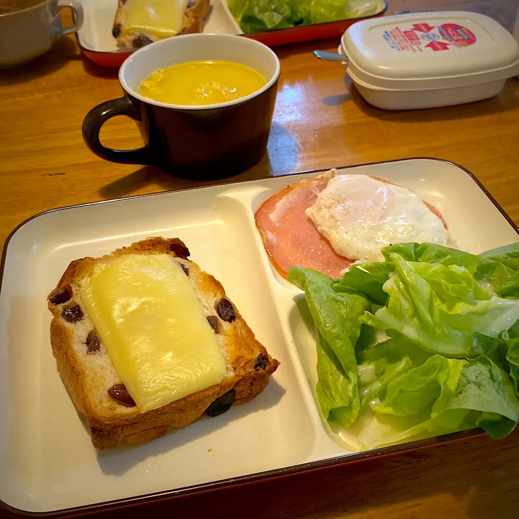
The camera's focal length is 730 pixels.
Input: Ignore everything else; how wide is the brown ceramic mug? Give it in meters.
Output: 0.119
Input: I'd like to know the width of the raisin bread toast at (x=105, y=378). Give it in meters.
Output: 0.097
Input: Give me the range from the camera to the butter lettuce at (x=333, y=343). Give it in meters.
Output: 0.343
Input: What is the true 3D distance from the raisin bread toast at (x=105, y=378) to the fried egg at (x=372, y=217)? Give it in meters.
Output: 0.173
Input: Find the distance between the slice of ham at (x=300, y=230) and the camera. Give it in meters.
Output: 0.425
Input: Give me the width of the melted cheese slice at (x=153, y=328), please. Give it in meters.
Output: 0.049
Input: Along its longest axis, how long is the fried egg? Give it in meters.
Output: 0.082
